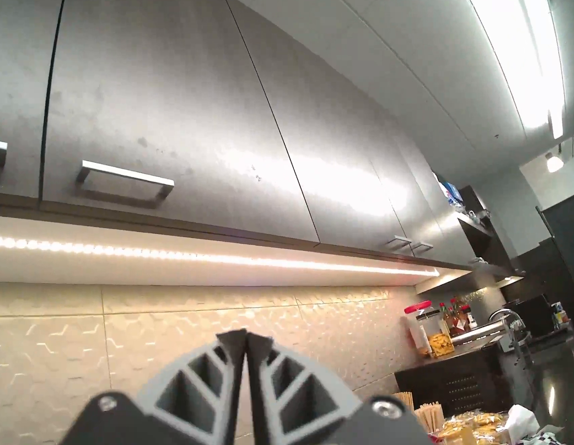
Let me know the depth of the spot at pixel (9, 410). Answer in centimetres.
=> 38.0 centimetres
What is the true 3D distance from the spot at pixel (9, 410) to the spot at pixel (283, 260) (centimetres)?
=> 58.8 centimetres
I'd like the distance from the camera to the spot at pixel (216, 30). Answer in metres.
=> 0.762 metres
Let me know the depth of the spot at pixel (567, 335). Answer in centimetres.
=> 247.5 centimetres
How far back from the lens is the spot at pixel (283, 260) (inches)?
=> 29.2 inches
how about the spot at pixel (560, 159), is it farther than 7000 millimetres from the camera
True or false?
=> false
